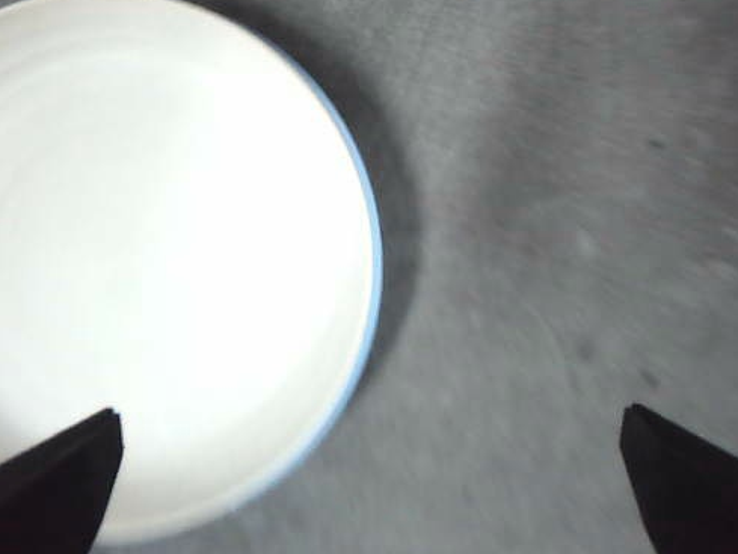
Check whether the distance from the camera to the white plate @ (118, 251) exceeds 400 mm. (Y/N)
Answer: N
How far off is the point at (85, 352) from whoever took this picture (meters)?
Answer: 0.273 m
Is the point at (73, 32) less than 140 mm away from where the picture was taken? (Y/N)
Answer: N
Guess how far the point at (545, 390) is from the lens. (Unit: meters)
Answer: 0.256 m
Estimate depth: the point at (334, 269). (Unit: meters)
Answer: 0.249 m
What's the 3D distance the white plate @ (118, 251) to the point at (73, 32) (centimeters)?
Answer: 8.3 cm
